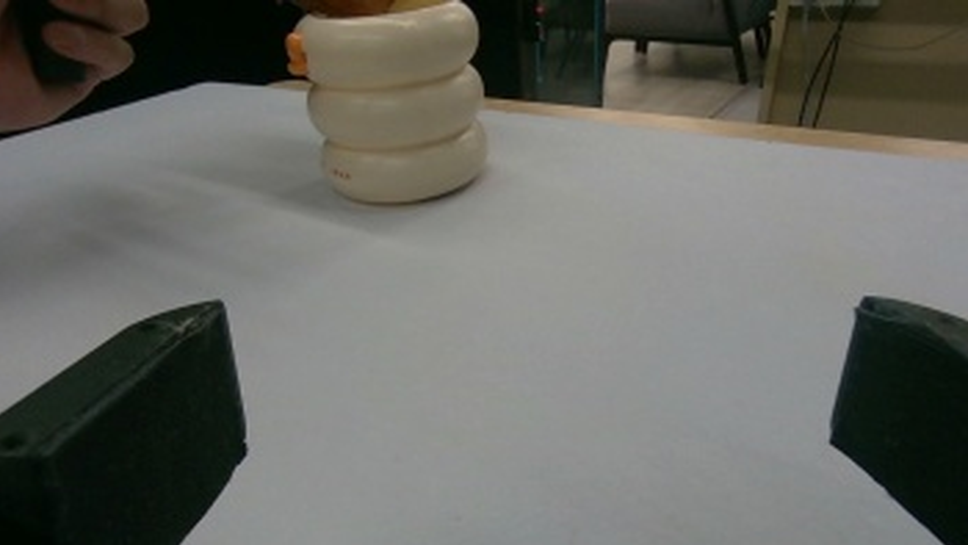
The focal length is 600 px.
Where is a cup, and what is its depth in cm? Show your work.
Location: (396, 112)
Edges: (308, 109), (482, 94)
Size in the image = sqrt((482 - 308)**2 + (109 - 94)**2) = 175 px
True size ~ 9.8 cm
Distance = focal length * true size / size in the image = 600 * 9.8 / 175 = 33.6 cm
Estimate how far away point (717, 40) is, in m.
3.129
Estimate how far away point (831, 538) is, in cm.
15.6
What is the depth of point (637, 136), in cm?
42.6
